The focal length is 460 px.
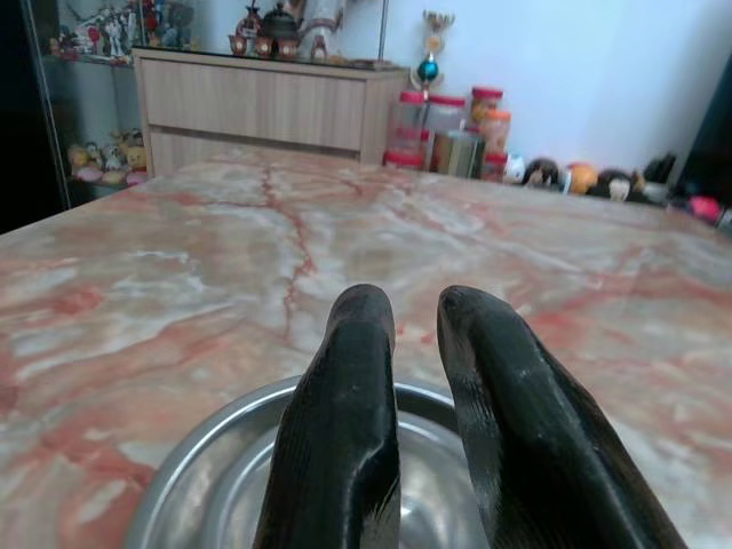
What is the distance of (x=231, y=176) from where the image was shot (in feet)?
2.51

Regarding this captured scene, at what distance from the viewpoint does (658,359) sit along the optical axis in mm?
379

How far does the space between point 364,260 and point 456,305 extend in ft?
1.38

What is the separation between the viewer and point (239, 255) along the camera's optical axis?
0.49 metres

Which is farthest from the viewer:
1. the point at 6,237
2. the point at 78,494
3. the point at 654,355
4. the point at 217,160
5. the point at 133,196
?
the point at 217,160

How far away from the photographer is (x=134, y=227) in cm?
53.4

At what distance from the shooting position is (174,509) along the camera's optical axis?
0.587 ft

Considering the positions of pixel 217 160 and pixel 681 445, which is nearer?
pixel 681 445

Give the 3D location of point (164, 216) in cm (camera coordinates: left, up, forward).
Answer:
(25.1, 6.5, 57.3)

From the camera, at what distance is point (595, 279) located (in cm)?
51.6

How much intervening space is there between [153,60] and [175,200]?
0.68 m

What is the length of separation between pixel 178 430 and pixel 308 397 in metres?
0.23

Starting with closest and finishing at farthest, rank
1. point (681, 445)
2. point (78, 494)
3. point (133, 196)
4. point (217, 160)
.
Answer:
point (78, 494), point (681, 445), point (133, 196), point (217, 160)

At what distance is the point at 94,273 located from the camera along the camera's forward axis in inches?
16.74

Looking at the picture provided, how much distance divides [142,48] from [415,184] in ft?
2.58

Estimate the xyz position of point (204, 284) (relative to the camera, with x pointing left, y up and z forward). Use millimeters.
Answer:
(150, -14, 426)

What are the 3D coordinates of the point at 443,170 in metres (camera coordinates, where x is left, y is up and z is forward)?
(-0.221, 0.281, 1.321)

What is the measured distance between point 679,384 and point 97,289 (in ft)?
1.57

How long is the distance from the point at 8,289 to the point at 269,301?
216 millimetres

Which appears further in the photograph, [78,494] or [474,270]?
[474,270]

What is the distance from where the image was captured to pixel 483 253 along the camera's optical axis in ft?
1.84

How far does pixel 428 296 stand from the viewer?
0.45 m

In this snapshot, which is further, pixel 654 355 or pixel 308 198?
pixel 308 198
